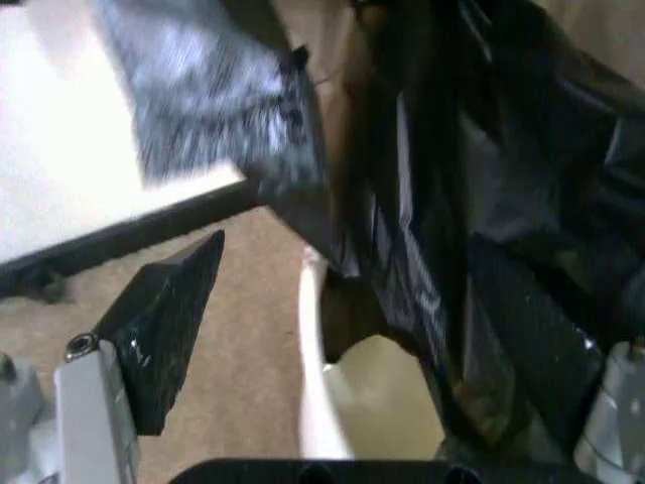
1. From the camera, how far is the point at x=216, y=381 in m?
0.423 metres
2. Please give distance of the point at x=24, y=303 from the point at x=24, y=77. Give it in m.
0.228 metres
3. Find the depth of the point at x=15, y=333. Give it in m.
0.387 metres
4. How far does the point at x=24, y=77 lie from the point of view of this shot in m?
0.288 metres
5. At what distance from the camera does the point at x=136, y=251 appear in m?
0.469 metres
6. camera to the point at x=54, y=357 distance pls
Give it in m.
0.385 metres
